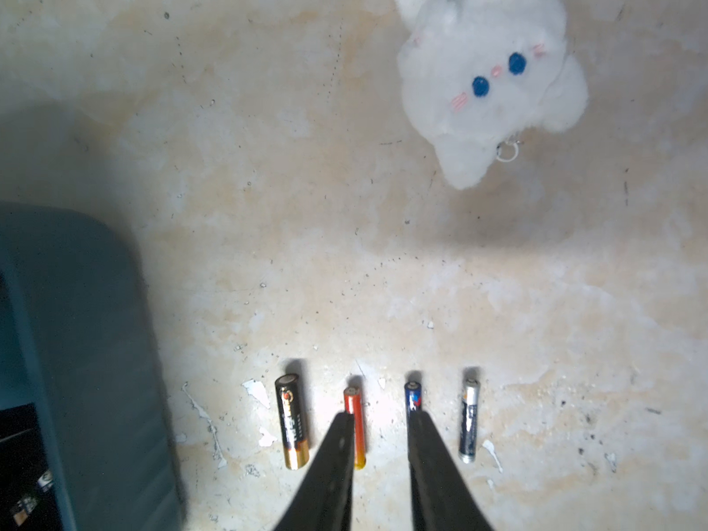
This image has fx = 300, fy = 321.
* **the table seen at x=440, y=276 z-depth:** 16.4 cm
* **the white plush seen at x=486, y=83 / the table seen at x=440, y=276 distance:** 8.8 cm
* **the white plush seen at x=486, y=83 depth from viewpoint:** 11.6 cm
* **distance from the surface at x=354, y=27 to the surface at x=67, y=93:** 17.6 cm
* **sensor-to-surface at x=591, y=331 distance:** 15.5 cm
